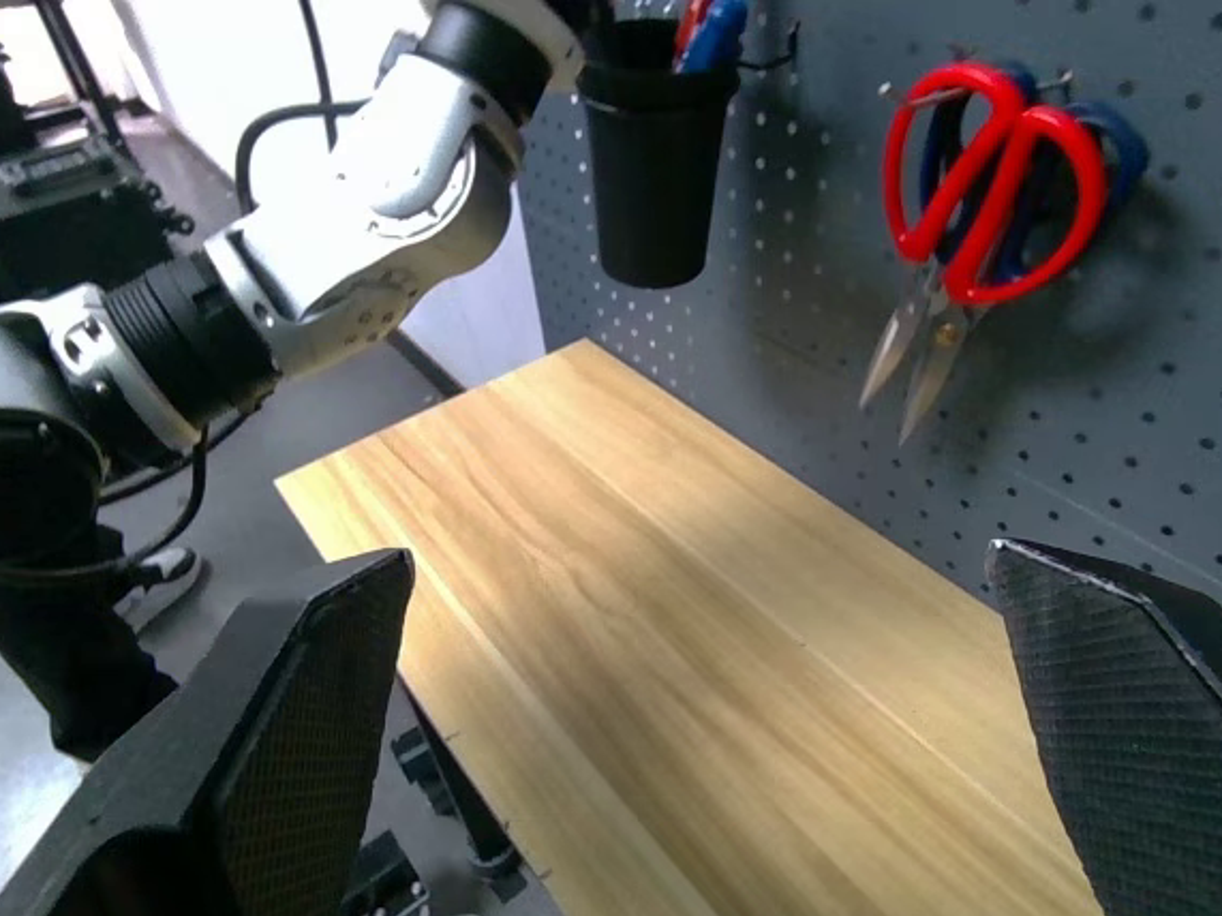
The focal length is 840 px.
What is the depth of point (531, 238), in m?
0.773
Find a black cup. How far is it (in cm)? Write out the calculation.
Location: (668, 187)
Opposite edges: (592, 142), (718, 166)
Apparent span = √((718 - 592)² + (166 - 142)²) = 128 px
True span ≈ 6.4 cm
Distance from the camera = focal length × true span / apparent span = 840 × 6.4 / 128 = 42.0 cm
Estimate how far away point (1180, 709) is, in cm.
6.9
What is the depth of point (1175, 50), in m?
0.285
